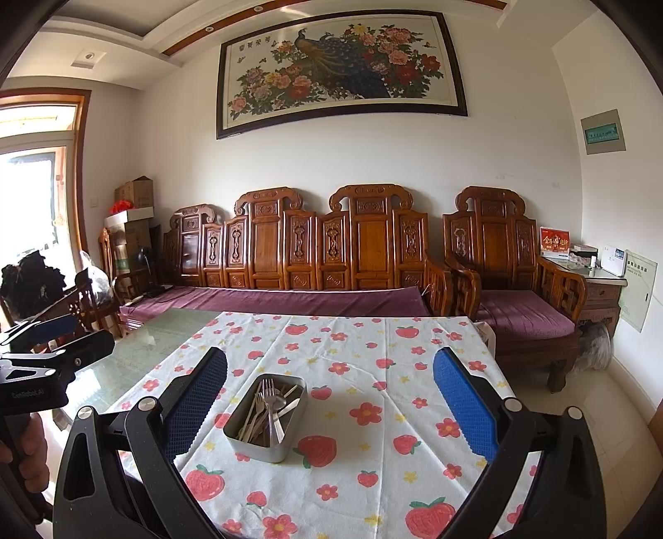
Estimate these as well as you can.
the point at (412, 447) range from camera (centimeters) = 39
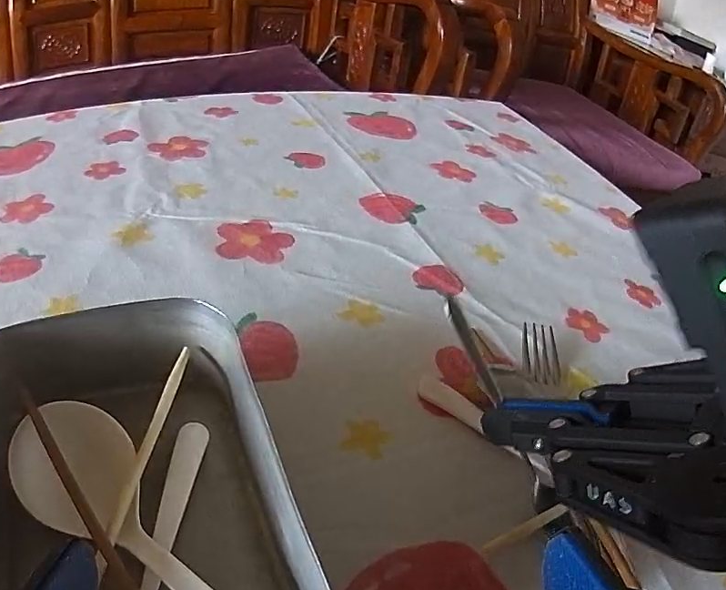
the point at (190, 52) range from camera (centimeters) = 113
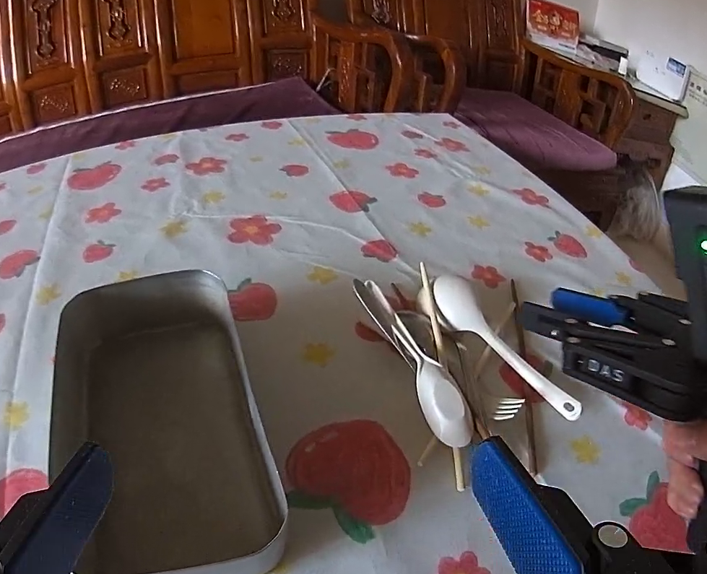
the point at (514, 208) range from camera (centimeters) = 55
